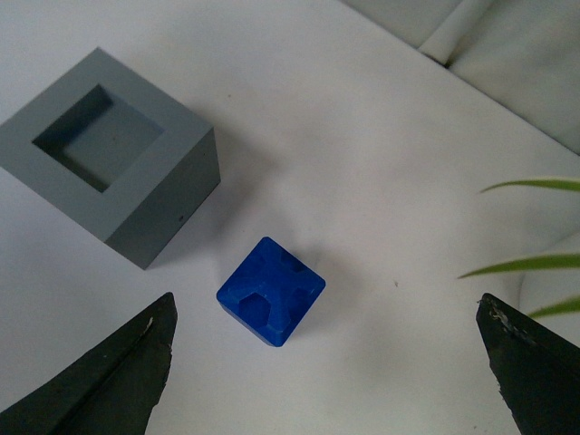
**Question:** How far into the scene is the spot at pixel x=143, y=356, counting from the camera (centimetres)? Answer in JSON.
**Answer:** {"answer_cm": 8.0}

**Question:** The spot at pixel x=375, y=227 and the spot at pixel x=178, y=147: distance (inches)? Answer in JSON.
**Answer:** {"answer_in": 6.8}

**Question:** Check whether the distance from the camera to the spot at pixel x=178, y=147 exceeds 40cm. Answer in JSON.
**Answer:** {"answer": false}

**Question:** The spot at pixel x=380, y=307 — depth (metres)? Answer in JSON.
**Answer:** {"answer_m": 0.280}

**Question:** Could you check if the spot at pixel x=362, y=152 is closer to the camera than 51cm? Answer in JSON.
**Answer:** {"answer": true}

